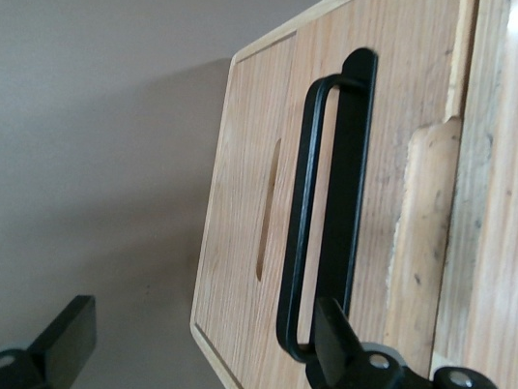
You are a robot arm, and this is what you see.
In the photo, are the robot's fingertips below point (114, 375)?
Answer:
No.
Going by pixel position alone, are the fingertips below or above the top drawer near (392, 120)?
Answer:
In the camera image, the fingertips are below the top drawer near (392, 120).
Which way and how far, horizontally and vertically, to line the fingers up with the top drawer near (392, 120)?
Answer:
3.9 inches to the right and 2.7 inches up.
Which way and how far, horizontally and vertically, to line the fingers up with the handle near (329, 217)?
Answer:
2.8 inches to the right and 0.4 inches up.
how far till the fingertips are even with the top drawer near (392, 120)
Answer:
About 1.9 inches, forward only.
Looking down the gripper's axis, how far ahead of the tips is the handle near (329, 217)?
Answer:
2.6 inches ahead.
